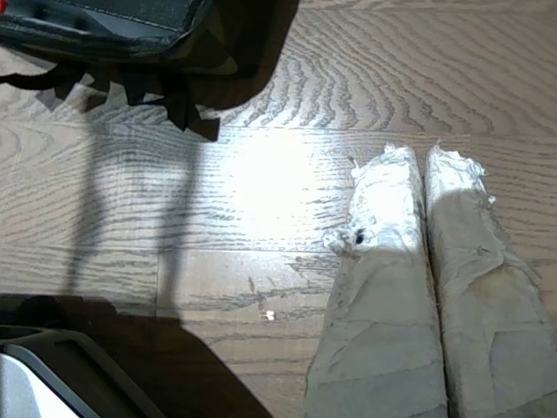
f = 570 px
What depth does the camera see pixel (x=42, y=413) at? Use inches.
15.0 in, roughly.
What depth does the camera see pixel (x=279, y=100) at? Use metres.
Looks like 0.627 m.
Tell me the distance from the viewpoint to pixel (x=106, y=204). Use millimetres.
I'd estimate 650 mm.
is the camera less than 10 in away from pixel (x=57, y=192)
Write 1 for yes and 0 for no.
0
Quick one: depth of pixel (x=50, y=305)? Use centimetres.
Pixel (x=50, y=305) sits about 60.5 cm away.
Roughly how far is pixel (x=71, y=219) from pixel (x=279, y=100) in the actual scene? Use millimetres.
approx 256 mm
